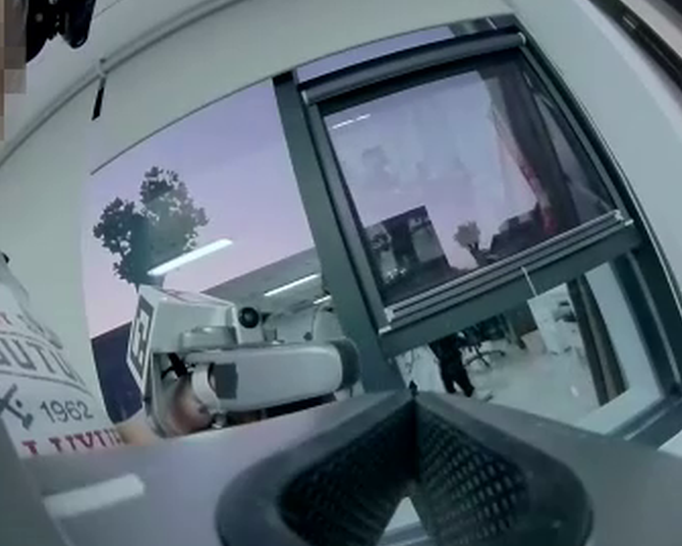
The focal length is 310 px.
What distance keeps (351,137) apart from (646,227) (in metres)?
0.955

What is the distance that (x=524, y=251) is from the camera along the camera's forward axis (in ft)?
2.393

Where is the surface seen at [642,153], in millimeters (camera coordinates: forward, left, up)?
(539, -800, 319)

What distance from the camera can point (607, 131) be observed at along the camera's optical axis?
634 millimetres

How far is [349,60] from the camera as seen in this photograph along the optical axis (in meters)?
0.896

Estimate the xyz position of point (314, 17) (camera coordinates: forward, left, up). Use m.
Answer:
(0.928, 0.143, 0.918)

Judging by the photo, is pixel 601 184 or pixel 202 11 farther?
pixel 202 11

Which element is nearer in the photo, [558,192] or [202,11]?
[558,192]

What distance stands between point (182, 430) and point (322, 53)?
1.074 meters

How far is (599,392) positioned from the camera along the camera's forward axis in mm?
1434

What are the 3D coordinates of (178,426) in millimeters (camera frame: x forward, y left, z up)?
(193, 111, -101)

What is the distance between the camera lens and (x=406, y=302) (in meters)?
0.777

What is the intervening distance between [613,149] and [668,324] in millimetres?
588

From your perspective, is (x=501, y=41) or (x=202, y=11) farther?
(x=202, y=11)

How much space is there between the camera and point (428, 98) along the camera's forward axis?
2.889 feet

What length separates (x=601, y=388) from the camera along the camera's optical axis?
1.415 metres

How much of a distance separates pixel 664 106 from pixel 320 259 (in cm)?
97.1

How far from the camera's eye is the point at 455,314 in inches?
29.55

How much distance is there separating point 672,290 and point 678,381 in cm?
33.9

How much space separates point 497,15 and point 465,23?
131 mm

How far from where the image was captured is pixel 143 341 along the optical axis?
0.207 meters
